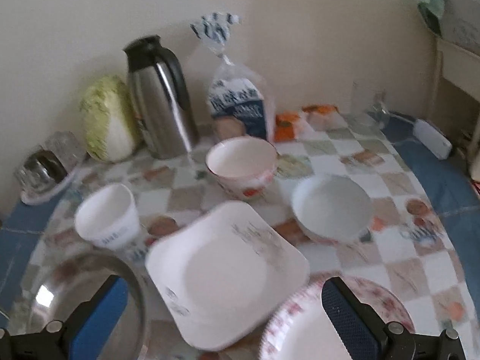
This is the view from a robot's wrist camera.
Q1. If the photo were rotated 360 degrees, which side would the round white bowl at <331, 207> end up on, left or right?
A1. right

Q2. Suppose the photo fades out column by column, beginning on the right. Is the round white bowl at <331, 207> gone before the middle of the picture?
A2. yes

